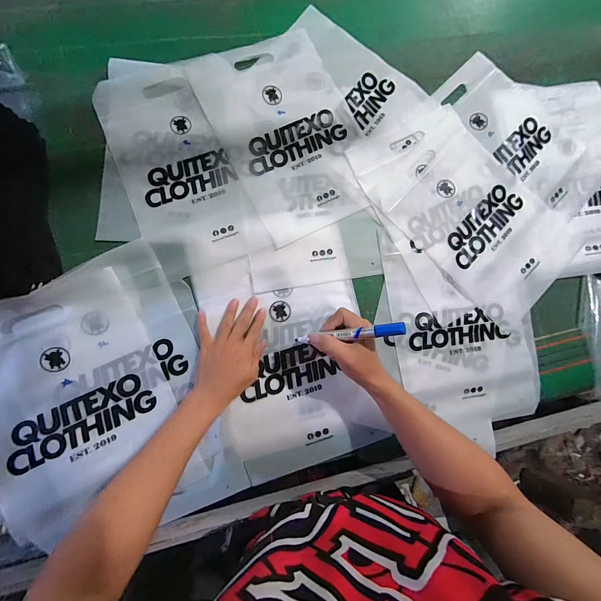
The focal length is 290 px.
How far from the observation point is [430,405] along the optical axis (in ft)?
1.67

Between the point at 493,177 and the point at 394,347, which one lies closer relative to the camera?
the point at 394,347

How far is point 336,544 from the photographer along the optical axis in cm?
30.2

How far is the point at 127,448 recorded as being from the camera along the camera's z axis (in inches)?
17.31

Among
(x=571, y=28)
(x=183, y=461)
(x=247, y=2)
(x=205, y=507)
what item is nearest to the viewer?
(x=183, y=461)

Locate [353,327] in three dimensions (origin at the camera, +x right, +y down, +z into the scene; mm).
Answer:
(73, 38, 400)

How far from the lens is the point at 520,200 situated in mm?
563

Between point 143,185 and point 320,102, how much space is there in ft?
1.17

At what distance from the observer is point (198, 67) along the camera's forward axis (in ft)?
1.73

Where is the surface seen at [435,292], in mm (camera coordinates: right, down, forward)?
(246, -14, 529)

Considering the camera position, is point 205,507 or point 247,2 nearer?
point 205,507

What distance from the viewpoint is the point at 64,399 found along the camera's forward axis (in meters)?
0.43

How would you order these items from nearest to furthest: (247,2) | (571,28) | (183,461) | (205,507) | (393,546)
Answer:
(393,546)
(183,461)
(205,507)
(247,2)
(571,28)

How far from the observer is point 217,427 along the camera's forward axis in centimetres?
46.5

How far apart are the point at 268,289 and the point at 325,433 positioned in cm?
25.9

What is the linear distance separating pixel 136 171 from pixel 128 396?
1.234 ft

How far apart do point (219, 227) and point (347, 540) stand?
46.3cm

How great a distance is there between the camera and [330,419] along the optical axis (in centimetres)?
48.9

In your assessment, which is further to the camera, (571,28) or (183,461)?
(571,28)

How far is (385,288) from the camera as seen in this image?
20.52 inches

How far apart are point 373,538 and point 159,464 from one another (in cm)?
25.5

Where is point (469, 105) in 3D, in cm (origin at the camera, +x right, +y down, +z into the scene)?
(33.9, -39.1, 58.3)

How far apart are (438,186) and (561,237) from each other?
25.4 centimetres
